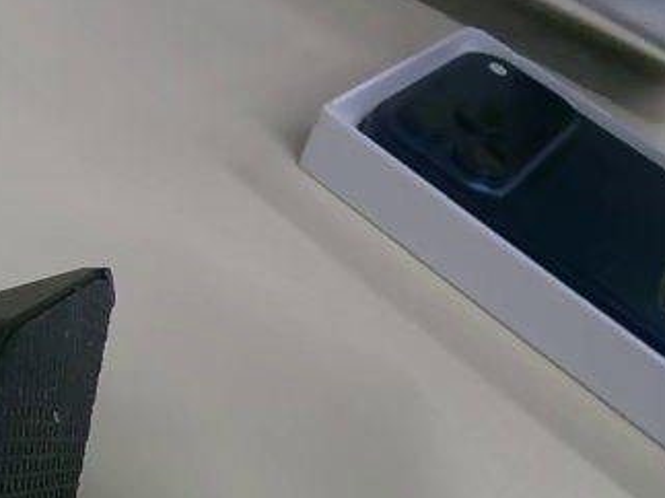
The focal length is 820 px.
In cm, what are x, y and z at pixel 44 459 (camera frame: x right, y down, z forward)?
(-2.8, 2.0, 7.7)

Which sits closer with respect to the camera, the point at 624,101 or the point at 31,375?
the point at 31,375

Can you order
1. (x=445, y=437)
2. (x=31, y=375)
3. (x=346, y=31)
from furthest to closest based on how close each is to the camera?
(x=346, y=31)
(x=445, y=437)
(x=31, y=375)

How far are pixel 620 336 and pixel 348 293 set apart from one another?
6.2 centimetres

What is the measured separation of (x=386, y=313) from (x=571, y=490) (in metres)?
0.055

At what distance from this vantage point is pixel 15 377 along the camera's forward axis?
0.071m

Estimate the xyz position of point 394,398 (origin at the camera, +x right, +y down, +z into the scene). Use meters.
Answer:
(0.013, 0.032, 0.173)

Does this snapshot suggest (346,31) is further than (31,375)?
Yes

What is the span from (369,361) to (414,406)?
0.045ft

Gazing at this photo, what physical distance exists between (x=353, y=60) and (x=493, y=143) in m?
0.064

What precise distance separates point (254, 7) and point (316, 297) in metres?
0.118

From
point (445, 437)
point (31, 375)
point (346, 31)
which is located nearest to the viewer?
point (31, 375)

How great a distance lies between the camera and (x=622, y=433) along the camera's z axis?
19.0cm

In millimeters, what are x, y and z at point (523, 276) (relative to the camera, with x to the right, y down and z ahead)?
(45, 7, 192)

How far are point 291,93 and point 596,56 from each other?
0.498 feet

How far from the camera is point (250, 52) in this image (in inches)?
9.49

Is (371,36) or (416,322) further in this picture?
(371,36)

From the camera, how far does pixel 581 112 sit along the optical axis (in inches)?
9.78

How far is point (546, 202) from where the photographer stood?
0.680 feet

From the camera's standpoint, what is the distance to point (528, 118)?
232mm

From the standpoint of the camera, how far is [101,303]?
0.099 metres

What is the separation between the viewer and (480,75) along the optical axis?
0.792 ft

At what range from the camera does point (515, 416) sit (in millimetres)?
182
